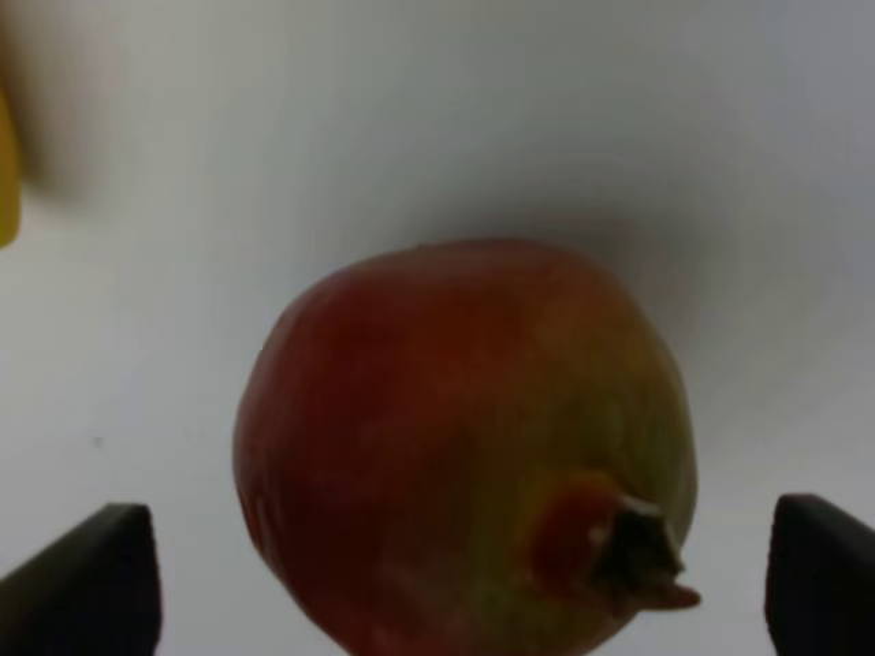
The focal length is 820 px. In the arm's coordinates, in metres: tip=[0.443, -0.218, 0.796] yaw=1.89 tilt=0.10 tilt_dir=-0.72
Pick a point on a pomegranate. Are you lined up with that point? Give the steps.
Pomegranate: at (465, 438)
Spot straight below the gripper: (466, 545)
Error right in the picture ≈ 0.000 m
Error up in the picture ≈ 0.020 m
Picture right, in the arm's axes = (cos(yaw), sin(yaw)) = (cos(1.89), sin(1.89)) = (-0.314, 0.949)
Picture up, in the arm's axes = (-sin(yaw), cos(yaw)) = (-0.949, -0.314)
Move = error right × picture right + error up × picture up = 0.000 × (-0.314, 0.949) + 0.020 × (-0.949, -0.314) = (-0.019, -0.006) m
New position = tip + move = (0.443, -0.218) + (-0.019, -0.006) = (0.424, -0.224) m
Length of the move = √((-0.019)² + (-0.006)²) = 0.01992 m
Lined up (within 0.02 m)? 0.01992 < 0.02, so yes
